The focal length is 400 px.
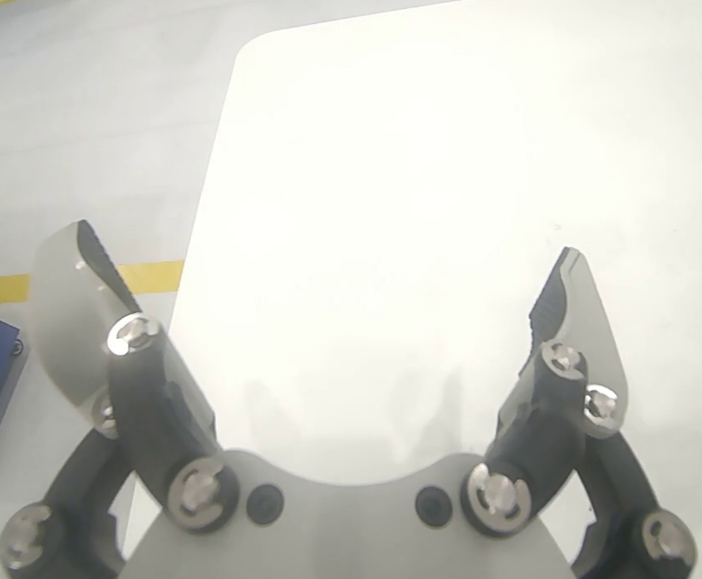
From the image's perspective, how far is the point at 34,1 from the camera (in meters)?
2.467

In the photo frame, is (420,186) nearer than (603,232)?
No

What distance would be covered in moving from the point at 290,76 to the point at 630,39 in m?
0.373

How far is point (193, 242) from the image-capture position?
1.134 feet

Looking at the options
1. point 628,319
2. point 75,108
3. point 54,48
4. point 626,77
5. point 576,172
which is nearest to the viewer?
point 628,319

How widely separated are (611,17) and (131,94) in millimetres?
1880

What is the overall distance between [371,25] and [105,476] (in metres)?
0.529

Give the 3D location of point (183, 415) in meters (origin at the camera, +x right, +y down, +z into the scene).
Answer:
(-0.031, 0.023, 0.076)

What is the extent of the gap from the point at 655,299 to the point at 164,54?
2199 mm

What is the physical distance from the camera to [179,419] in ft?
0.242

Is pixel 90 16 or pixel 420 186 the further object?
pixel 90 16

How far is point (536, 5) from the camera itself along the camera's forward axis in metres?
0.420

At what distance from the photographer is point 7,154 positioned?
1.606 metres

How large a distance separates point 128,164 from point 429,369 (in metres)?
1.553

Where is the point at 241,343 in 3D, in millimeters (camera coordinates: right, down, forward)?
(-79, 39, 295)

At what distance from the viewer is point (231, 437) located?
26.7cm

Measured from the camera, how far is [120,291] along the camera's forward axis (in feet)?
0.279

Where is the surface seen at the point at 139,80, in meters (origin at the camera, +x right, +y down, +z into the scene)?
(-0.985, -0.958, 1.698)

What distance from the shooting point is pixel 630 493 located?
0.257 feet

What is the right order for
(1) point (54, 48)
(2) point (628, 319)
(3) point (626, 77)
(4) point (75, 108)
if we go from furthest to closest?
1. (1) point (54, 48)
2. (4) point (75, 108)
3. (3) point (626, 77)
4. (2) point (628, 319)

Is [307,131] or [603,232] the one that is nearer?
[603,232]

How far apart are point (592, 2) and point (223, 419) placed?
0.567m

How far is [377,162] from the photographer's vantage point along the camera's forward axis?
0.354m
